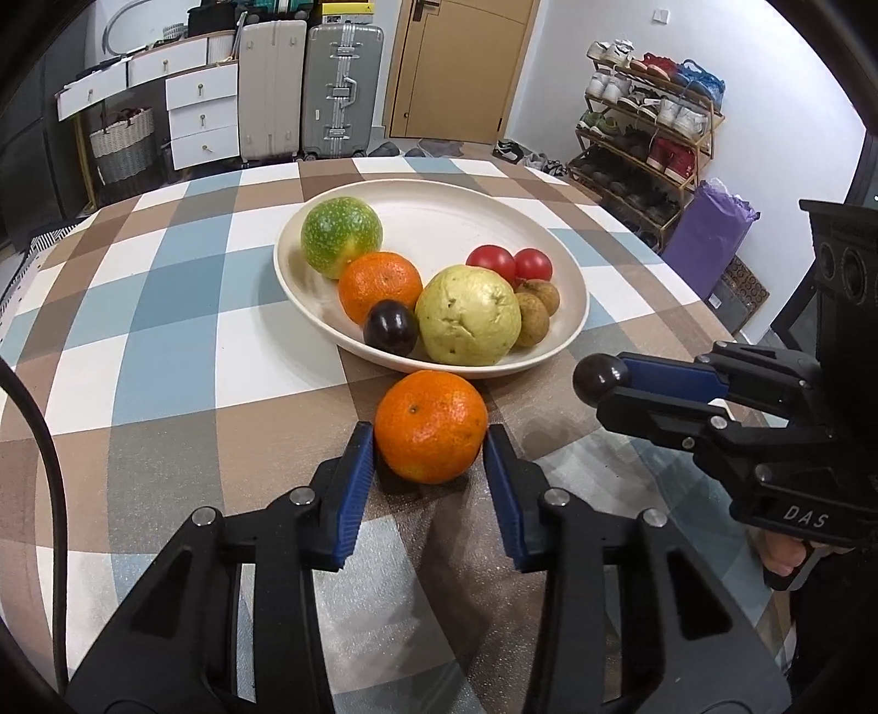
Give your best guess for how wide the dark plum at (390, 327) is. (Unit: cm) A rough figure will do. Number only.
3
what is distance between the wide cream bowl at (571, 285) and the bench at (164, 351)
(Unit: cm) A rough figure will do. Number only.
29
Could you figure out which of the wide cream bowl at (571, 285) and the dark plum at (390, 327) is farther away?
wide cream bowl
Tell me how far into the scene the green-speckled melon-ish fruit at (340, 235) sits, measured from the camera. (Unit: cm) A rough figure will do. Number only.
19
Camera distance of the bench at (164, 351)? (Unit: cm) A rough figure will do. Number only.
16
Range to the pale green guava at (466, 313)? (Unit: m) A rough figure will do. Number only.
0.16
